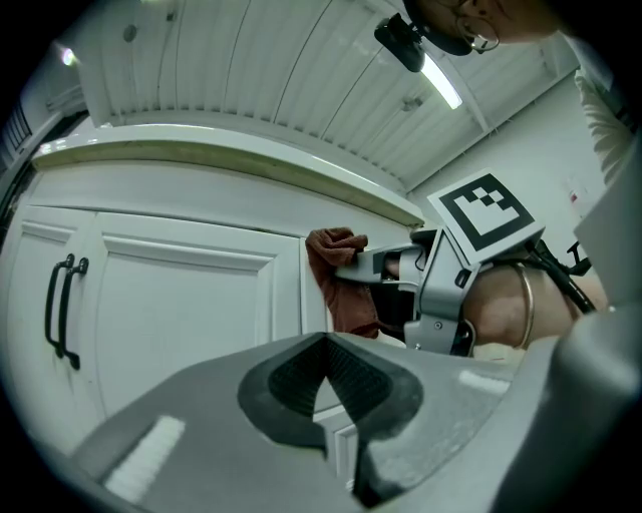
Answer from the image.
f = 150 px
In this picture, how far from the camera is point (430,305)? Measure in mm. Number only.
89
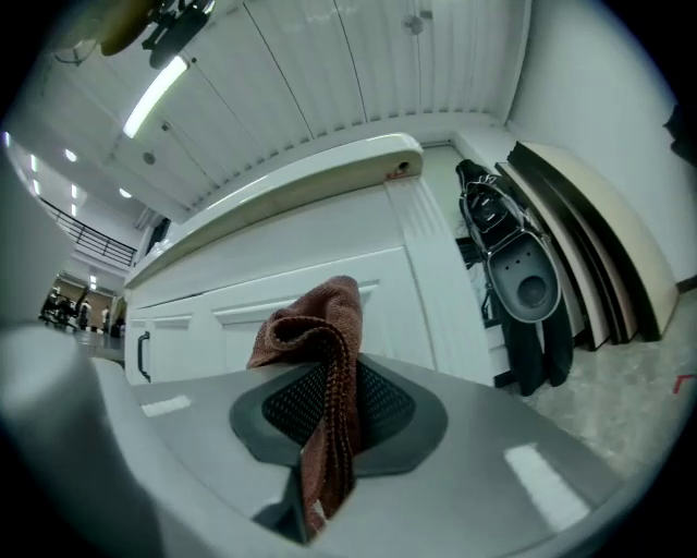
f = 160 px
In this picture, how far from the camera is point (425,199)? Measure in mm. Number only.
169
